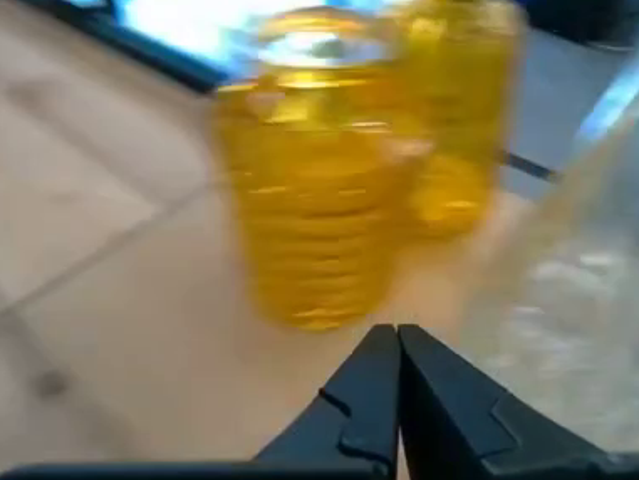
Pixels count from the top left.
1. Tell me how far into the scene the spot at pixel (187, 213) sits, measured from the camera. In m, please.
0.256 metres
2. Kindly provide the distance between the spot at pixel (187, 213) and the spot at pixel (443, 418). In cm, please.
20.4 centimetres
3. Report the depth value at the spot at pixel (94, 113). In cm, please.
40.4 centimetres
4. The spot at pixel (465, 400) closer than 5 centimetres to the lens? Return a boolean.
false
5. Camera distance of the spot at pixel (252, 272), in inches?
7.9 inches
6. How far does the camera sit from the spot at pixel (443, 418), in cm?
7.0 centimetres
